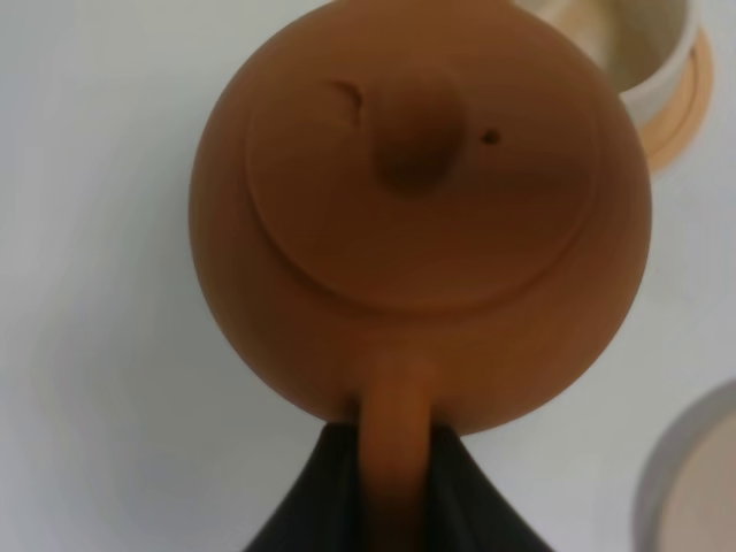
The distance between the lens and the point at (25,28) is 11.9in.
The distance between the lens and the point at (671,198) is 9.0in.
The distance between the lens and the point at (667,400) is 8.7in.
